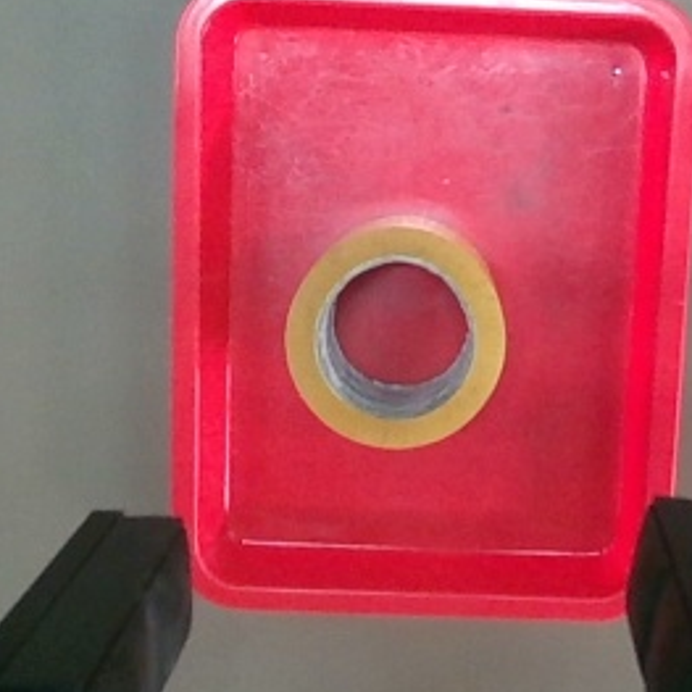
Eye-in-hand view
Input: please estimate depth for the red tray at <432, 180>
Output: 54.5 cm
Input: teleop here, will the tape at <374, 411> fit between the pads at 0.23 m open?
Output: Yes
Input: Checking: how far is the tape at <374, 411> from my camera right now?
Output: 51.5 cm
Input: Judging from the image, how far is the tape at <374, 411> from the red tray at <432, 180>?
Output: 12.5 cm
